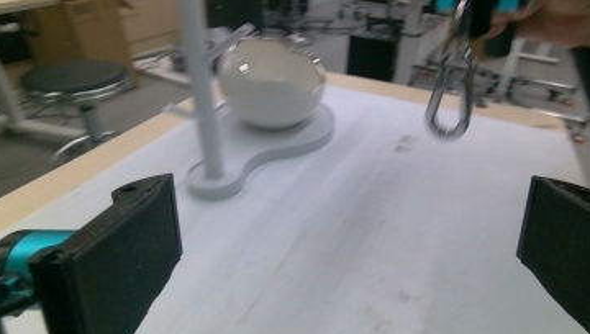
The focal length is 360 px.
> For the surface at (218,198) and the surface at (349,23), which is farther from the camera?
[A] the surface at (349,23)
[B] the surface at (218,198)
[A] the surface at (349,23)
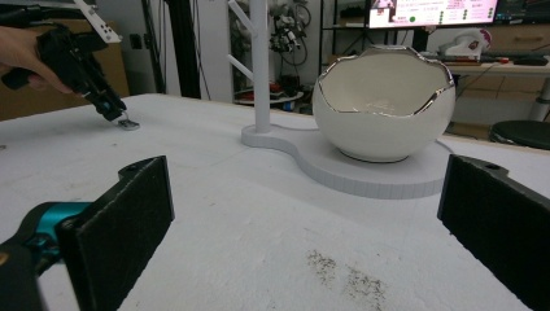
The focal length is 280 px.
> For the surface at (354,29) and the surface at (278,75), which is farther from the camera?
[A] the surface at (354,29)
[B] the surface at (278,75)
[B] the surface at (278,75)
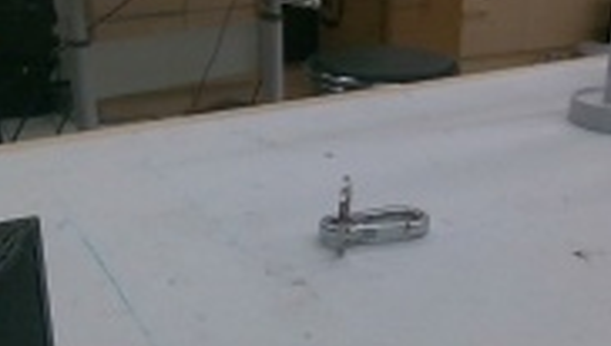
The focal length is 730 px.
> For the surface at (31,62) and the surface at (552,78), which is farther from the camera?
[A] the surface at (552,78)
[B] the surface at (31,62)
[B] the surface at (31,62)
